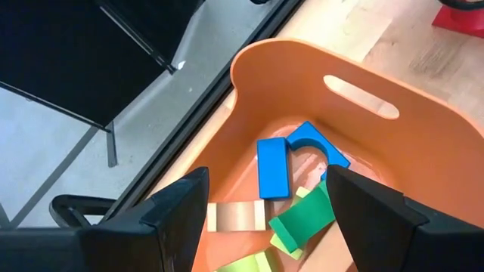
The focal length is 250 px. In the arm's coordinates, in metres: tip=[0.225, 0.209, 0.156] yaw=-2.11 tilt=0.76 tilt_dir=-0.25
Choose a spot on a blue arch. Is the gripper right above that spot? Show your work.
Blue arch: at (316, 143)
Going straight down, the gripper lands at: (290, 206)
Gap right in the image ≈ 0.028 m
Gap up in the image ≈ 0.063 m
Image right, in the arm's axes = (cos(yaw), sin(yaw)) = (cos(-2.11), sin(-2.11)) = (-0.513, -0.858)
Image up, in the arm's axes = (-sin(yaw), cos(yaw)) = (0.858, -0.513)
Move = gap right · image right + gap up · image up = 0.028 · (-0.513, -0.858) + 0.063 · (0.858, -0.513) = (0.040, -0.056) m
New position = tip + move = (0.225, 0.209) + (0.040, -0.056) = (0.265, 0.153) m
Length of the move = √(0.040² + (-0.056)²) = 0.069 m
Lined up (within 0.02 m)? 0.069 ≥ 0.02, so no
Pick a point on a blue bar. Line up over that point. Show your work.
Blue bar: at (272, 168)
Going straight down, the gripper lands at: (290, 206)
Gap right in the image ≈ -0.016 m
Gap up in the image ≈ 0.039 m
Image right, in the arm's axes = (cos(yaw), sin(yaw)) = (cos(-2.11), sin(-2.11)) = (-0.513, -0.858)
Image up, in the arm's axes = (-sin(yaw), cos(yaw)) = (0.858, -0.513)
Move = gap right · image right + gap up · image up = -0.016 · (-0.513, -0.858) + 0.039 · (0.858, -0.513) = (0.042, -0.006) m
New position = tip + move = (0.225, 0.209) + (0.042, -0.006) = (0.267, 0.203) m
Length of the move = √(0.042² + (-0.006)²) = 0.042 m
Lined up before moving (within 0.02 m)? 0.042 ≥ 0.02, so no
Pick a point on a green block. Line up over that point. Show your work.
Green block: at (302, 217)
Going straight down, the gripper lands at: (290, 206)
Gap right in the image ≈ 0.009 m
Gap up in the image ≈ -0.010 m
Image right, in the arm's axes = (cos(yaw), sin(yaw)) = (cos(-2.11), sin(-2.11)) = (-0.513, -0.858)
Image up, in the arm's axes = (-sin(yaw), cos(yaw)) = (0.858, -0.513)
Move = gap right · image right + gap up · image up = 0.009 · (-0.513, -0.858) + (-0.010) · (0.858, -0.513) = (-0.013, -0.003) m
New position = tip + move = (0.225, 0.209) + (-0.013, -0.003) = (0.212, 0.206) m
Length of the move = √((-0.013)² + (-0.003)²) = 0.013 m
Lined up before moving (within 0.02 m)? 0.013 < 0.02, so yes
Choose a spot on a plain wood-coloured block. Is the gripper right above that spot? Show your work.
Plain wood-coloured block: at (235, 217)
Going straight down, the gripper lands at: (290, 206)
Gap right in the image ≈ -0.058 m
Gap up in the image ≈ -0.006 m
Image right, in the arm's axes = (cos(yaw), sin(yaw)) = (cos(-2.11), sin(-2.11)) = (-0.513, -0.858)
Image up, in the arm's axes = (-sin(yaw), cos(yaw)) = (0.858, -0.513)
Move = gap right · image right + gap up · image up = -0.058 · (-0.513, -0.858) + (-0.006) · (0.858, -0.513) = (0.025, 0.053) m
New position = tip + move = (0.225, 0.209) + (0.025, 0.053) = (0.250, 0.262) m
Length of the move = √(0.025² + 0.053²) = 0.059 m
Lined up (within 0.02 m)? 0.059 ≥ 0.02, so no
